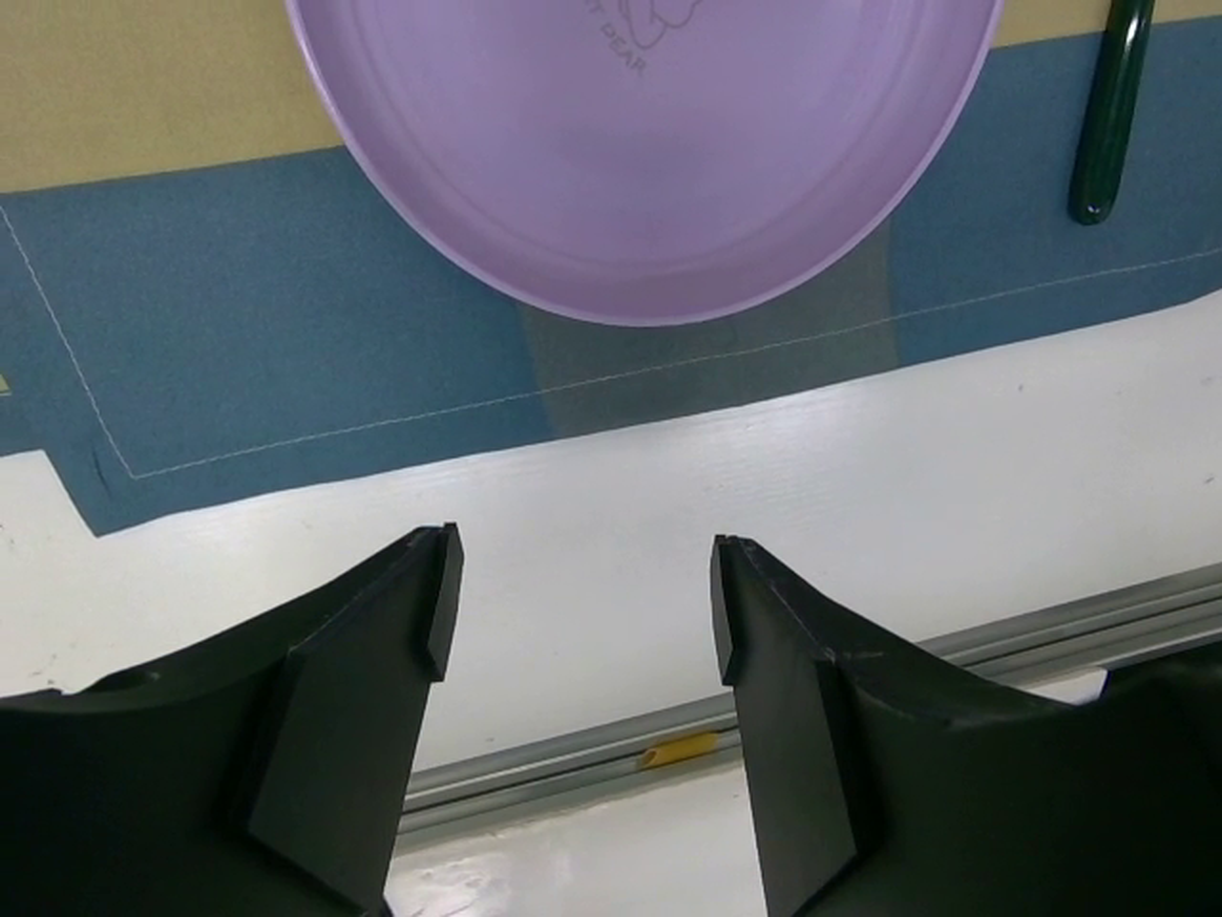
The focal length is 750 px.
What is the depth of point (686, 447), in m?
0.297
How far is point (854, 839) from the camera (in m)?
0.067
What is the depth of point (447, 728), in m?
0.340
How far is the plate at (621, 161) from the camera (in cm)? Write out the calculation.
Real span ≈ 17.0 cm
Opposite edges: (359, 162), (928, 162)
Apparent span = 928 − 359 = 569 px
Depth = focal length × real span / apparent span = 750 × 17.0 / 569 = 22.4 cm
